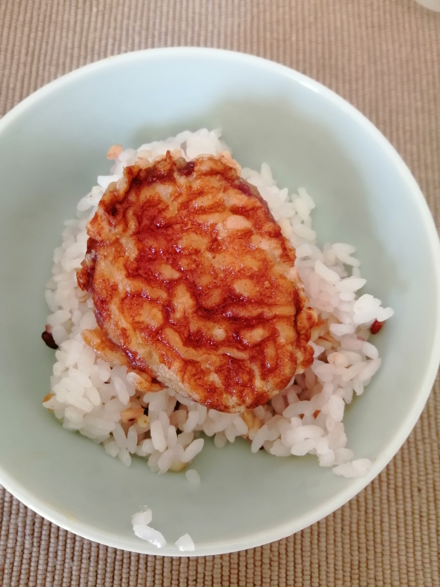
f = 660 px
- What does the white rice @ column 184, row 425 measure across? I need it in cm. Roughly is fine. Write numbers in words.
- Ten centimetres.
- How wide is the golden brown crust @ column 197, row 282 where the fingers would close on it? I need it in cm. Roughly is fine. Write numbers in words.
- Six centimetres.
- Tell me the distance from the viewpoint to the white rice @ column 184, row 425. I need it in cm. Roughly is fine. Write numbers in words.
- Twenty-one centimetres.
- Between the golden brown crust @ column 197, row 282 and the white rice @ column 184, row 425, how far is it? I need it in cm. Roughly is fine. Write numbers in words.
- Five centimetres.
